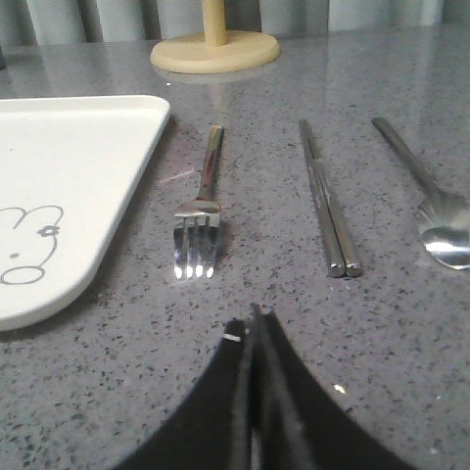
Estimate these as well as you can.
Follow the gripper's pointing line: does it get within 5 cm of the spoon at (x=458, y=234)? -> No
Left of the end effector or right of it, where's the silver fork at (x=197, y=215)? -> Left
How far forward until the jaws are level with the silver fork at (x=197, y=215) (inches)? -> Around 4.6 in
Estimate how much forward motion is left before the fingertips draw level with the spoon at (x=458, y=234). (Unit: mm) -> Around 115 mm
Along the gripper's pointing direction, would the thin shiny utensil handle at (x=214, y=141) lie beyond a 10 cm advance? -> Yes
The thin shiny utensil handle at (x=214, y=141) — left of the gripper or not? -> Yes
